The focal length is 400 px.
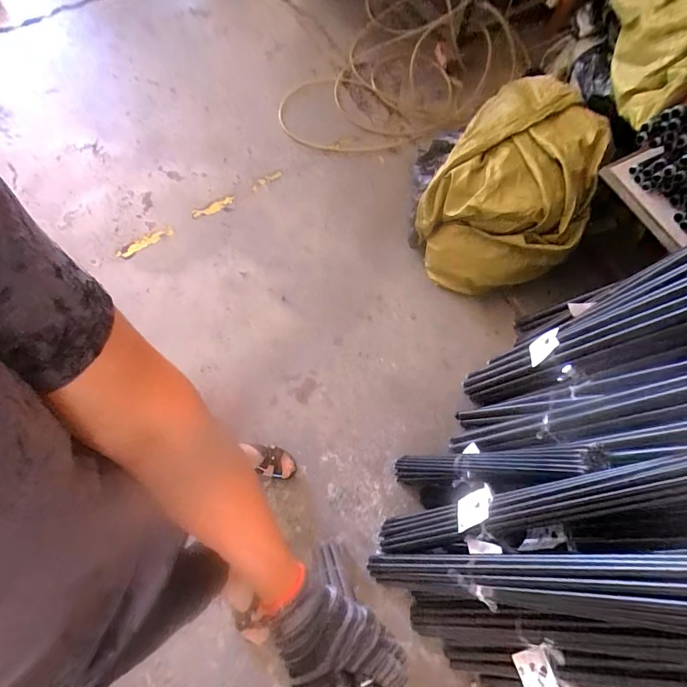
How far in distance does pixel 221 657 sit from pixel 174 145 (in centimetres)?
165.3

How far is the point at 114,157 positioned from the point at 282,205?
0.650 metres

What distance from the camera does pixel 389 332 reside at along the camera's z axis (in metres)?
1.335

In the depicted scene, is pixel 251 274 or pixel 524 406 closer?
pixel 524 406

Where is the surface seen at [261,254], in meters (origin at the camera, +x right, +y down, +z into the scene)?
(-0.294, -0.321, 1.439)

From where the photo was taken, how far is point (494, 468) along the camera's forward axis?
90.4cm

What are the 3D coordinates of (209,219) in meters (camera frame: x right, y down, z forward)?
(-0.490, -0.453, 1.455)

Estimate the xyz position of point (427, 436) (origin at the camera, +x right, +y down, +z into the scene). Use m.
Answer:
(0.259, 0.286, 1.224)

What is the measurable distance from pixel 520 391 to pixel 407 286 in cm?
50.2

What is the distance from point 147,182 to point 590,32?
1.624 m

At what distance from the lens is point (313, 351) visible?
1.295 metres

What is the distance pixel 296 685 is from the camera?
0.341 m

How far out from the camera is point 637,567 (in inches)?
22.25

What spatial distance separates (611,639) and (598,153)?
118.3cm

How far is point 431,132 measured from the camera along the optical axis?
1624 millimetres

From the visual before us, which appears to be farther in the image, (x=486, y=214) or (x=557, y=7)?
(x=557, y=7)

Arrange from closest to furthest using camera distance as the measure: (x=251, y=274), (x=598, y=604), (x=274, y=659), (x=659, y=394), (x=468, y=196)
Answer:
(x=598, y=604), (x=659, y=394), (x=274, y=659), (x=468, y=196), (x=251, y=274)

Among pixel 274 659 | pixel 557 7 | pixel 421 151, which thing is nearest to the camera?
pixel 274 659

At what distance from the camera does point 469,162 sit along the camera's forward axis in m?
1.145

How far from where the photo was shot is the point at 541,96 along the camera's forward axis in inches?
48.67

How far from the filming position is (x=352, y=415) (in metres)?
1.264

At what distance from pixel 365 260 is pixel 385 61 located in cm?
98.9
